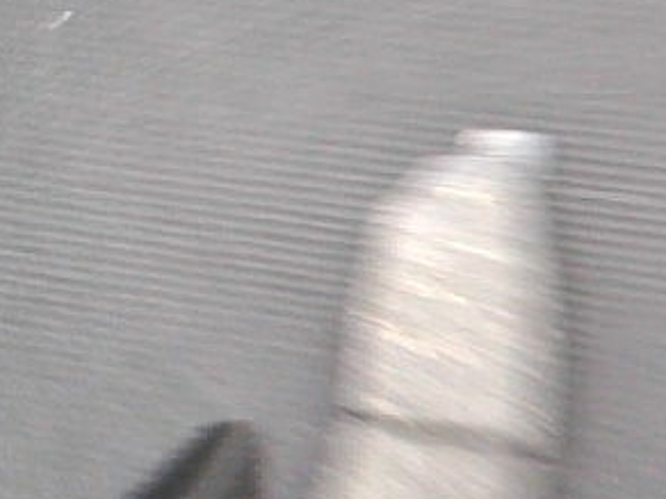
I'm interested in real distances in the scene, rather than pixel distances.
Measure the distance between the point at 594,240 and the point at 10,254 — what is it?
0.123 metres

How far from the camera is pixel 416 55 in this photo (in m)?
0.227

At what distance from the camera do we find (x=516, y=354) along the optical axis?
204 mm

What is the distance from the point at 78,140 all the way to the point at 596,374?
0.120 meters

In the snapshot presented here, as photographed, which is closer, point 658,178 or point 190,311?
point 658,178

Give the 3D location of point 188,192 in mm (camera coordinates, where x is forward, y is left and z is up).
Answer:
(238, 29, 12)

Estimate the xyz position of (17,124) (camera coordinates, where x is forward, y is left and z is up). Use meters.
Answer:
(0.254, 0.067, 0.027)

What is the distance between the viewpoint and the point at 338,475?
0.710ft

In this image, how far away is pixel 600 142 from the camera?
0.212 metres

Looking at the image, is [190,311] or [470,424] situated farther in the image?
[190,311]

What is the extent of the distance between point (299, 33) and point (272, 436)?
0.271ft

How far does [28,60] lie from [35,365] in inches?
2.61

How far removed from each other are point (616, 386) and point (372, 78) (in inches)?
3.11

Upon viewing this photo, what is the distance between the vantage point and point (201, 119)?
0.240 m

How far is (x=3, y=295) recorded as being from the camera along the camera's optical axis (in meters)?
0.248

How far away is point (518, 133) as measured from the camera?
0.714ft

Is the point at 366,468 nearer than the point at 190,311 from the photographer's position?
Yes

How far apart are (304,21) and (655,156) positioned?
78 mm

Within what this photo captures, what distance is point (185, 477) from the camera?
4.29 inches

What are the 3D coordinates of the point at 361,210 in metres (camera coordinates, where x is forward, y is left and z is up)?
(0.226, -0.006, 0.008)

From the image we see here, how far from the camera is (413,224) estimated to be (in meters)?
0.215
